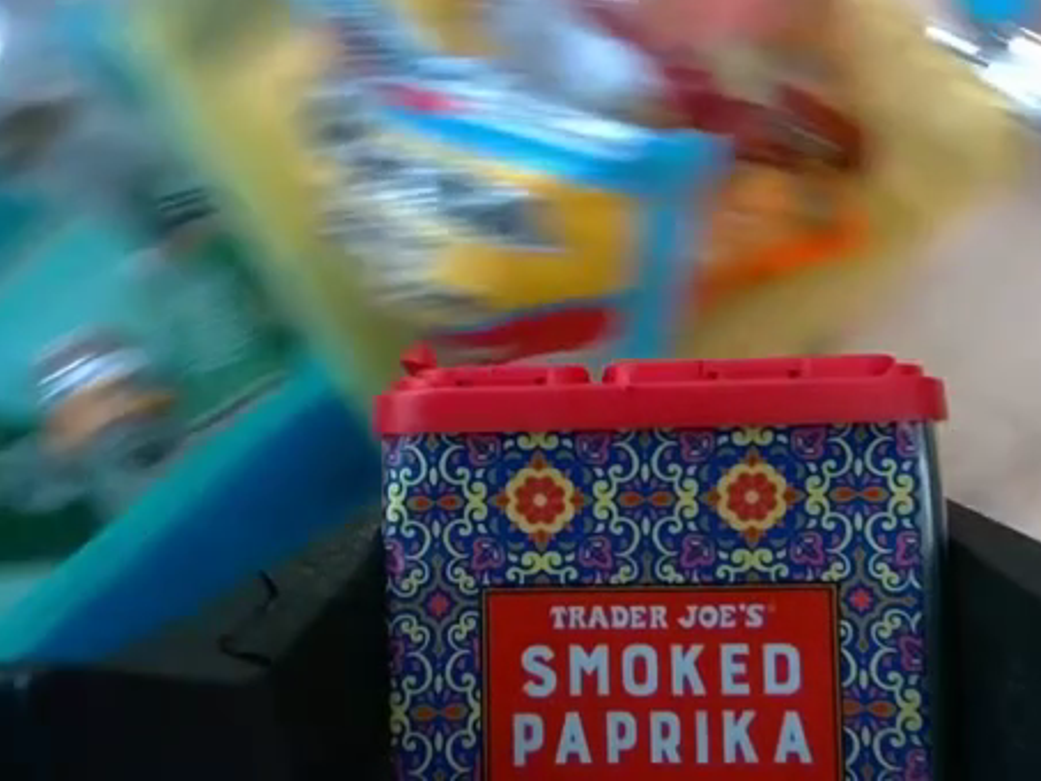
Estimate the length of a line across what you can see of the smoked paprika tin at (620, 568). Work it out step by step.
Actual size: about 5.5 cm
Edges: (387, 568), (938, 568)
Size in the image = 938 - 387 = 551 px
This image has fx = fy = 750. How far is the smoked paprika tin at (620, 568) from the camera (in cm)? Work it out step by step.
Distance from the camera = focal length * actual size / size in the image = 750 * 5.5 / 551 = 7.5 cm
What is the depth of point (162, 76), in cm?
25.8
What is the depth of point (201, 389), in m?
0.268
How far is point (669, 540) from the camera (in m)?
0.074
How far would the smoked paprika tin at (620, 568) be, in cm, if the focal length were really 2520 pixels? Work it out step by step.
Distance from the camera = focal length * actual size / size in the image = 2520 * 5.5 / 551 = 25.2 cm
